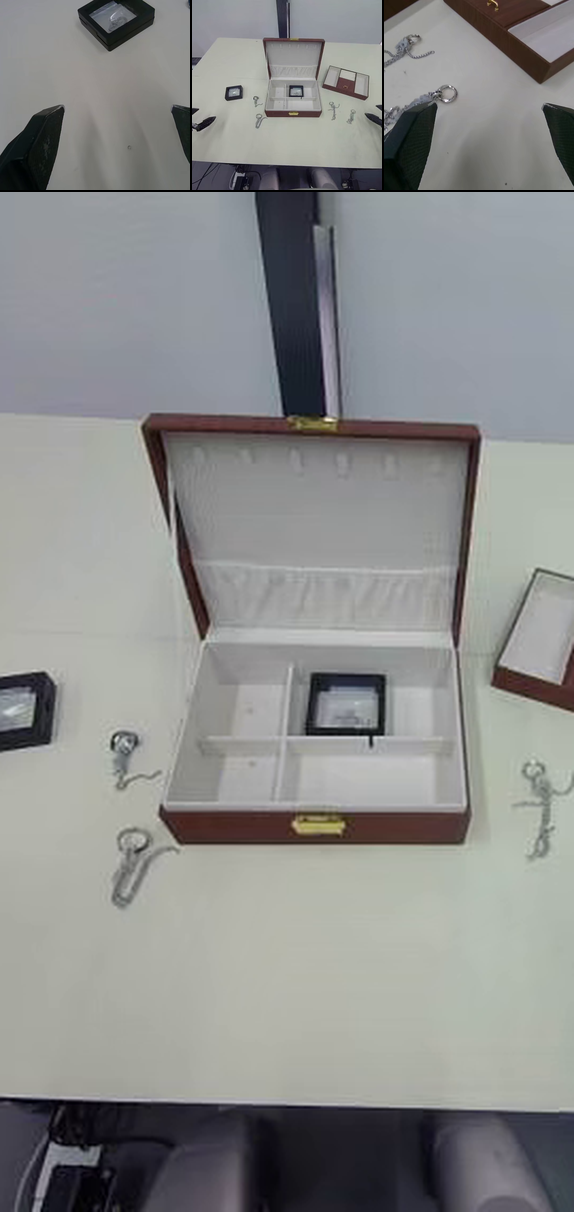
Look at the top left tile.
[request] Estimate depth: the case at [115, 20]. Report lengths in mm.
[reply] Its depth is about 190 millimetres.
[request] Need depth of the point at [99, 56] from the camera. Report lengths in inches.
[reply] 7.2 inches from the camera.
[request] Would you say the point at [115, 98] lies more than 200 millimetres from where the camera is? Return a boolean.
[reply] False
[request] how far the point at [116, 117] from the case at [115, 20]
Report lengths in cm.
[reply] approx 12.1 centimetres
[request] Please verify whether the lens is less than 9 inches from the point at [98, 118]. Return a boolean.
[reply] True
